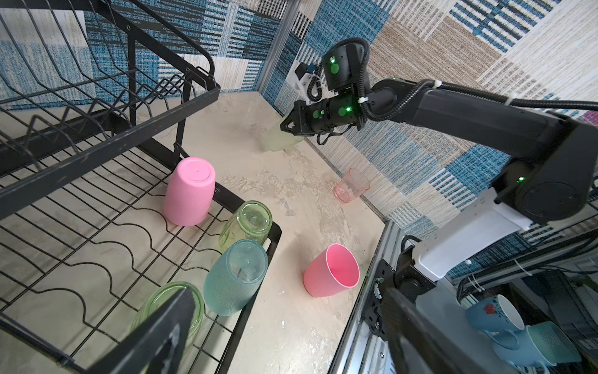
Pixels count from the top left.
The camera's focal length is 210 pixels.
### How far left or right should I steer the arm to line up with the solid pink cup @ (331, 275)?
84 millimeters right

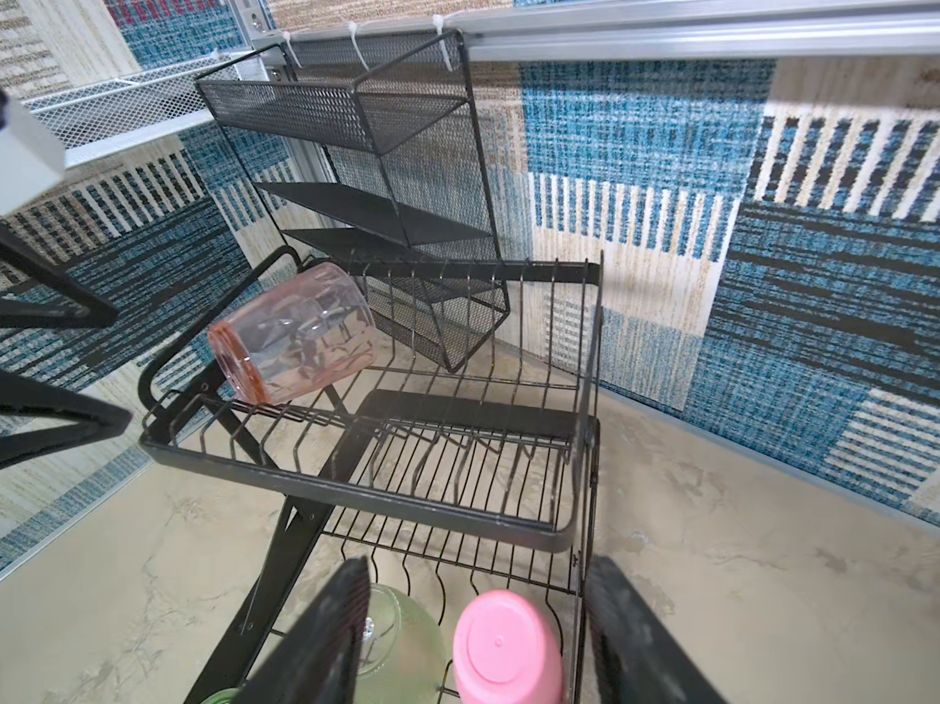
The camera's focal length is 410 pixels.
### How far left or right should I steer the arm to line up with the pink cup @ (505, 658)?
19 millimeters right

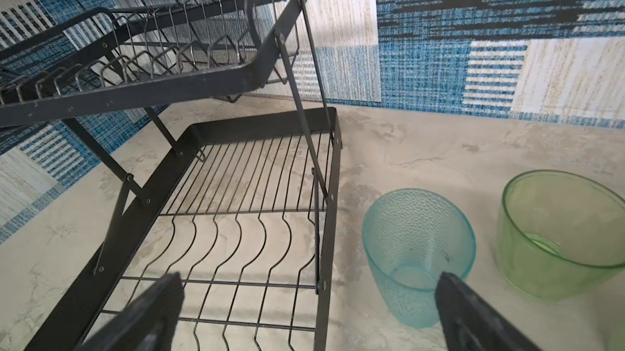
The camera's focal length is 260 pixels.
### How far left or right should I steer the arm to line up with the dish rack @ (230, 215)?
109 millimeters left

